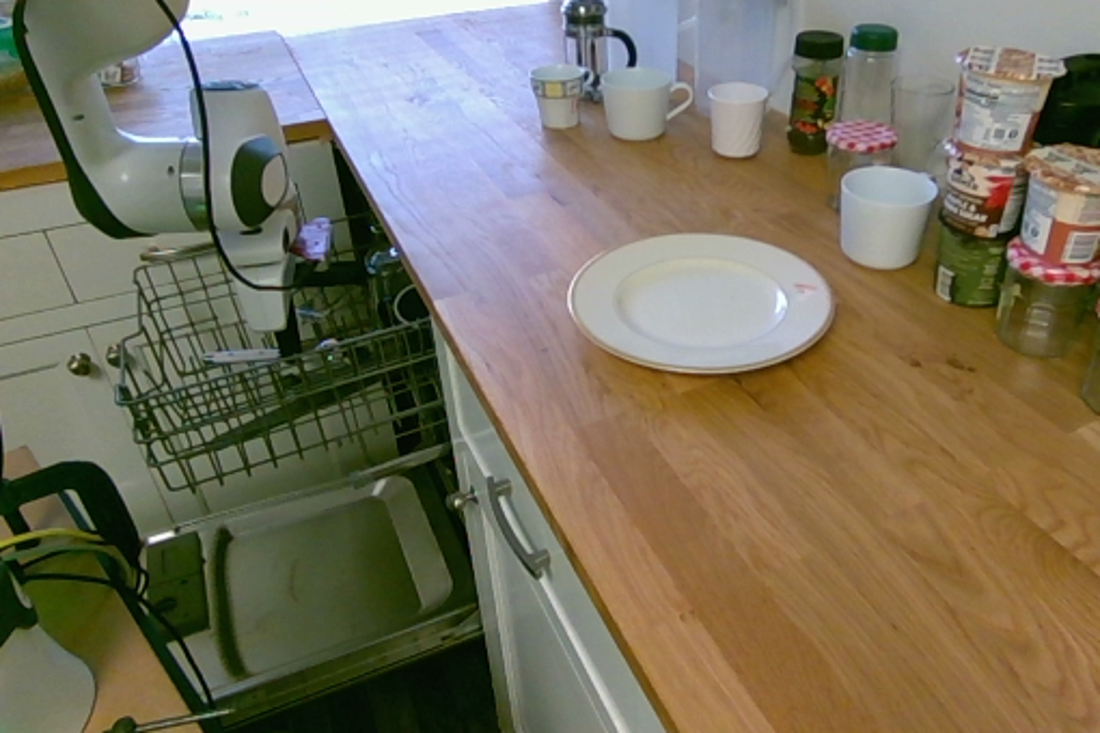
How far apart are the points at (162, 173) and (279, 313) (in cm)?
19.2
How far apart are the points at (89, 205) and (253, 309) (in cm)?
18.3
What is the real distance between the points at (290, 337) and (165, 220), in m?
0.25
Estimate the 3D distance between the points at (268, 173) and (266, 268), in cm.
11.7
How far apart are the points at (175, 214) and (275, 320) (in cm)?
16.1
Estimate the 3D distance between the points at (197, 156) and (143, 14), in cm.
18.5
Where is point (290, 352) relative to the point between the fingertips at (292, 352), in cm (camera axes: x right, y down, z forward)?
0.2, -0.1, -1.2
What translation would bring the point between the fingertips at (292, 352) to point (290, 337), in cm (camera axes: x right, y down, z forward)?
0.9, -2.0, -2.8
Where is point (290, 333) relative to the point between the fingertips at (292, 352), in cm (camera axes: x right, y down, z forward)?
1.1, -2.6, -3.2
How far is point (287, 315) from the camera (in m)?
1.01
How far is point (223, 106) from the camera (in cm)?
84.6
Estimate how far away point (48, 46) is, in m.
0.66
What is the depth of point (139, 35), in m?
0.66
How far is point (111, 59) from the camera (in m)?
0.67
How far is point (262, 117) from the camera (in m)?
0.88
